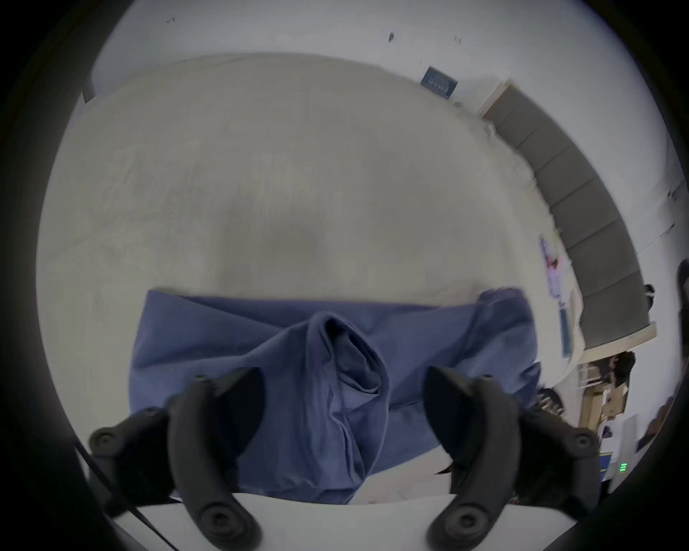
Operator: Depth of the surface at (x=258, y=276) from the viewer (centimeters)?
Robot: 16.1 centimeters
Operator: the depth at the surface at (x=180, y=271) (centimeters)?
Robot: 13.8 centimeters
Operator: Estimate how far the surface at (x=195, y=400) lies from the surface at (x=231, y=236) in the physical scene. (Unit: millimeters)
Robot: 145 millimeters
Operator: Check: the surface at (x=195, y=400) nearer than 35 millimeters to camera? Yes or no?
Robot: no
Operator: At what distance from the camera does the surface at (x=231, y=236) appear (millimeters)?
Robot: 162 millimeters
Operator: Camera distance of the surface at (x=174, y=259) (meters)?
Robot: 0.138 meters
